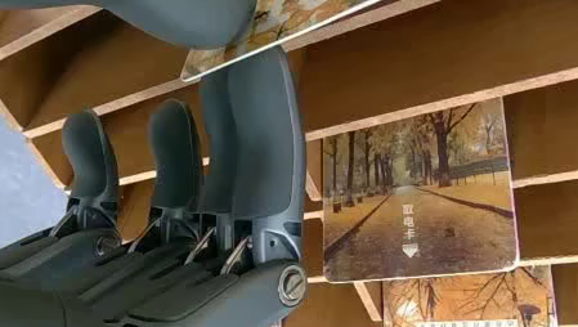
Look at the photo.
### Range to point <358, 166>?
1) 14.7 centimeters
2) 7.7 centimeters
1)

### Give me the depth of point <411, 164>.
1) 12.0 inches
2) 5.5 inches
2)

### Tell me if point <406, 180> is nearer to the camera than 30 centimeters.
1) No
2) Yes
2)

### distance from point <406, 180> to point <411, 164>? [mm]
4 millimeters

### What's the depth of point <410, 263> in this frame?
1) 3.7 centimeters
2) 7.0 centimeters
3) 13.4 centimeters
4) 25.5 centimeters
3)

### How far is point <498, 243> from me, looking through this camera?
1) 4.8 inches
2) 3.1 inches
1)

